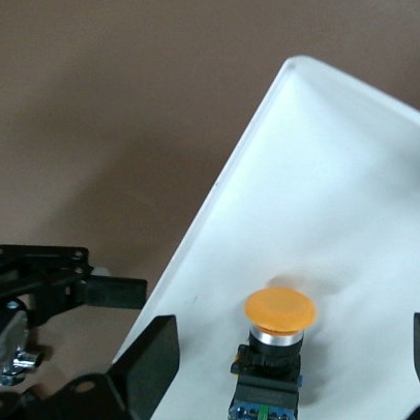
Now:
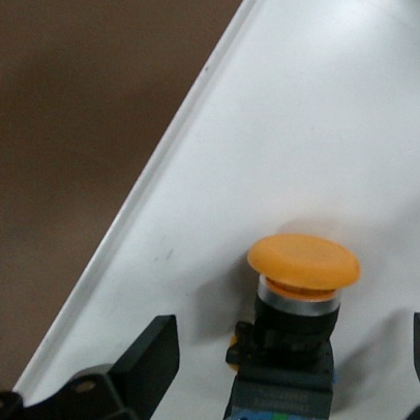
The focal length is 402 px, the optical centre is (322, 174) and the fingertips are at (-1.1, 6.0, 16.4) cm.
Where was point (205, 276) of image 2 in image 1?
[218, 314]
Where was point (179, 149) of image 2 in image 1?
[200, 232]
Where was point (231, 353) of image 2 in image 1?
[234, 366]
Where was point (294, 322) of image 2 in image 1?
[271, 350]
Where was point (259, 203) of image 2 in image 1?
[252, 266]
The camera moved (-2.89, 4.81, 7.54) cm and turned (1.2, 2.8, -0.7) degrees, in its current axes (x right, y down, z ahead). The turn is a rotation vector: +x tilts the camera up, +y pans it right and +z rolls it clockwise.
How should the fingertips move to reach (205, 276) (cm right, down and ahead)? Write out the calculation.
In image 1: (218, 314)
Lens distortion: small
With the camera's turn undone = (218, 314) rotated by (-1.2, -2.8, 0.7) degrees = (194, 324)
Shift in y = 324 - 276 = 48 px
Pixels from centre = 324 - 174 = 150 px
Depth = (focal length * move down - pixels from centre * move ahead) / shift = (402 * 4.81 - 150 * 7.54) / 48 = (1933.62 - 1131) / 48 = 802.62 / 48 = 16.7 cm
Right of the camera = (x - centre x) * depth / focal length = (205 - 322) * 16.7 / 402 = -4.9 cm
Down from the camera = (y - centre y) * depth / focal length = (276 - 174) * 16.7 / 402 = 4.2 cm
From the fingertips = (right, down, depth) - fingertips = (-4.9, 4.2, 16.7) - (-1.1, 6.0, 16.4) = (-3.8, -1.8, 0.3) cm
Is that point where the fingertips would close? maybe
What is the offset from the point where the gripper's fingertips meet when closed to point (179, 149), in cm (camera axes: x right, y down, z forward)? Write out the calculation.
In image 1: (200, 232)
Lens distortion: small
With the camera's turn undone = (200, 232) rotated by (-1.2, -2.8, 0.7) degrees = (177, 240)
Shift in y = 240 - 149 = 91 px
Pixels from centre = 240 - 174 = 66 px
Depth = (focal length * move down - pixels from centre * move ahead) / shift = (402 * 4.81 - 66 * 7.54) / 91 = (1933.62 - 497.64) / 91 = 1435.98 / 91 = 15.8 cm
Right of the camera = (x - centre x) * depth / focal length = (179 - 322) * 15.8 / 402 = -5.6 cm
Down from the camera = (y - centre y) * depth / focal length = (149 - 174) * 15.8 / 402 = -1.0 cm
From the fingertips = (right, down, depth) - fingertips = (-5.6, -1.0, 15.8) - (-1.1, 6.0, 16.4) = (-4.5, -7.0, -0.6) cm
Is that point where the fingertips would close? no
